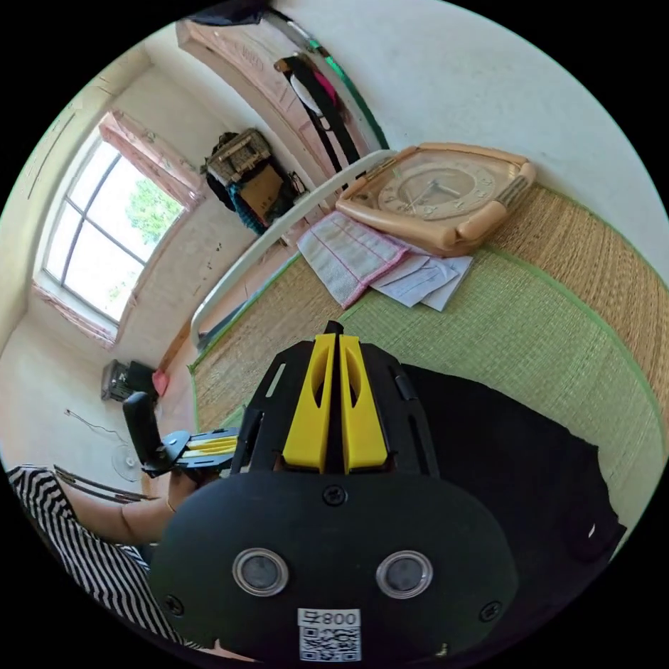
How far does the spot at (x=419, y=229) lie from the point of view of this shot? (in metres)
0.278 metres

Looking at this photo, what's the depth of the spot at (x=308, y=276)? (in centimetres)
48.5 centimetres

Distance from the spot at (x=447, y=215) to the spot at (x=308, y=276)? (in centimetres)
33.8 centimetres

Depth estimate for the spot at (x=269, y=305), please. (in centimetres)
51.2 centimetres

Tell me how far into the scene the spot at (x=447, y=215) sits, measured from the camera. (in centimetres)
28.9 centimetres

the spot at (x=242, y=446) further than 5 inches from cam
no

